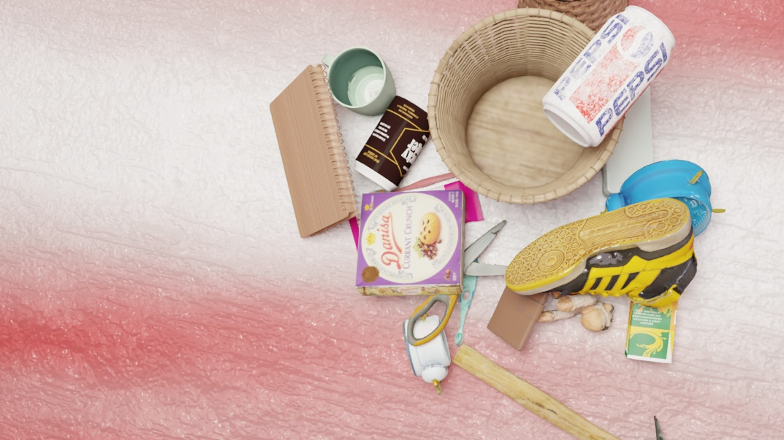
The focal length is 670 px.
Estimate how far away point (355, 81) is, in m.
0.910
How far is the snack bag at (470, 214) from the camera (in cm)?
98.7
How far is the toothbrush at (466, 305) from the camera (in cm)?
97.5
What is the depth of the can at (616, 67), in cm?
71.4
